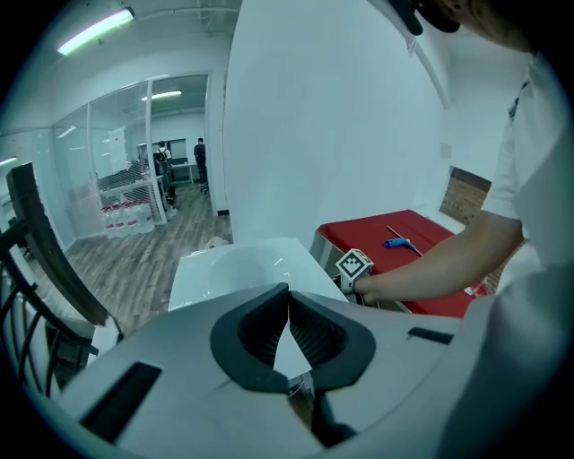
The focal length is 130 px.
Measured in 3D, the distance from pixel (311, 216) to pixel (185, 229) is 2.082m.
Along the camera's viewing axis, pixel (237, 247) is 0.280m out.
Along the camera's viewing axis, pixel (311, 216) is 0.600m out.
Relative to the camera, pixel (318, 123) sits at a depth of 0.411m.
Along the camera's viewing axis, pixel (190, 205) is 2.610m out.
